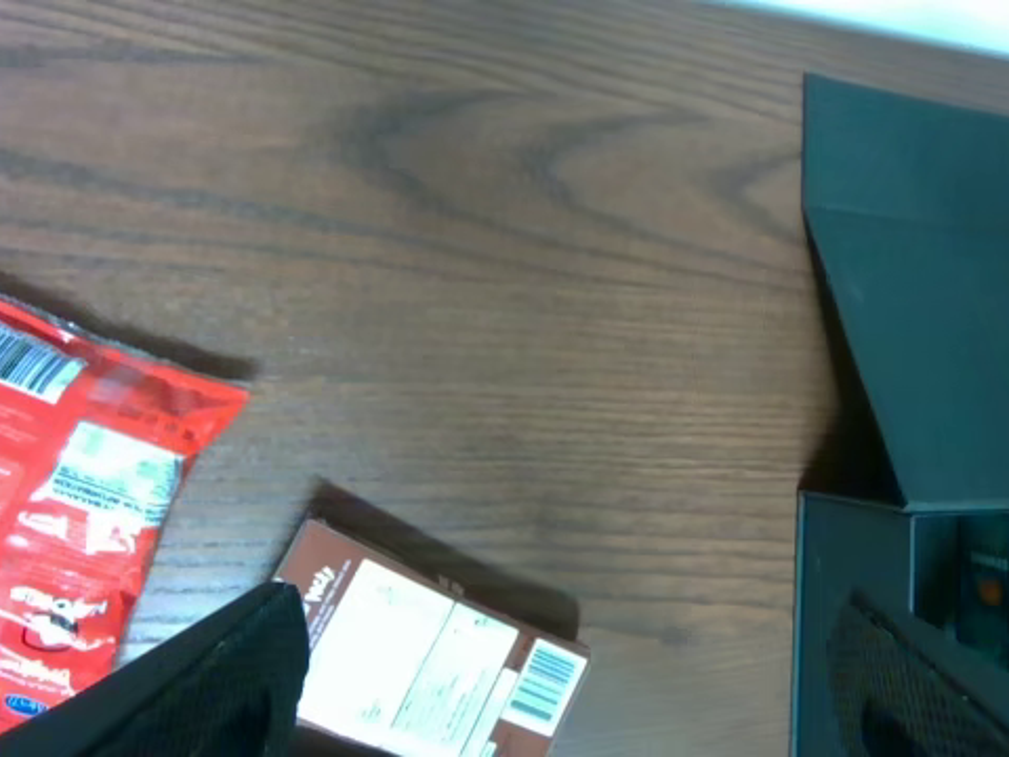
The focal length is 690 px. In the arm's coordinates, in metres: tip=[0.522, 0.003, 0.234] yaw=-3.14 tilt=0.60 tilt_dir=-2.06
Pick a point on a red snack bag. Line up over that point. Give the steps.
Red snack bag: pixel (49, 432)
Where the gripper would land: (401, 478)
Offset right in the picture ≈ -0.133 m
Offset up in the picture ≈ 0.021 m
Picture right, in the arm's axes = (cos(yaw), sin(yaw)) = (cos(-3.14), sin(-3.14)) = (-1.000, -0.002)
Picture up, in the arm's axes = (-sin(yaw), cos(yaw)) = (0.002, -1.000)
Move = offset right × picture right + offset up × picture up = -0.133 × (-1.000, -0.002) + 0.021 × (0.002, -1.000) = (0.133, -0.021) m
New position = tip + move = (0.522, 0.003) + (0.133, -0.021) = (0.655, -0.018) m
Distance to move = √(0.133² + (-0.021)²) = 0.135 m
Lined up before the move (within 0.02 m)? 0.135 ≥ 0.02, so no
